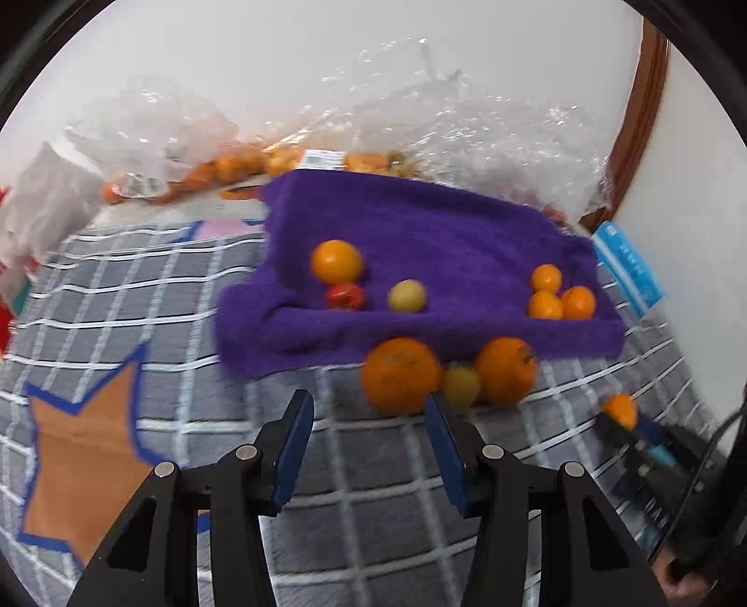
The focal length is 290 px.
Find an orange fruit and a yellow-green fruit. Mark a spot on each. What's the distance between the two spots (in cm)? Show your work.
Orange fruit: pixel (400, 371), depth: about 13.7 cm
Yellow-green fruit: pixel (408, 296), depth: about 18.3 cm
Offset in the image plane: about 4.2 cm
Depth offset = 18.3 - 13.7 = 4.6 cm
Straight-line distance = sqrt(offset in the image plane^2 + depth offset^2) = sqrt(4.2^2 + 4.6^2) = 6.2 cm
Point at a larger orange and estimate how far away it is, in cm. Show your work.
Location: (335, 260)
Edges: (310, 264), (362, 259)
Size in the image = sqrt((362 - 310)^2 + (264 - 259)^2) = 52 px
Physical size: about 3.5 cm
Depth = focal length * physical size / size in the image = 290 * 3.5 / 52 = 19.5 cm
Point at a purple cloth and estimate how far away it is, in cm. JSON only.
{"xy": [473, 249], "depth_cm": 27.2}
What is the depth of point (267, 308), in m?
0.132
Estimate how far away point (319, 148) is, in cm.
30.8
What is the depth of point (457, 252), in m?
0.263
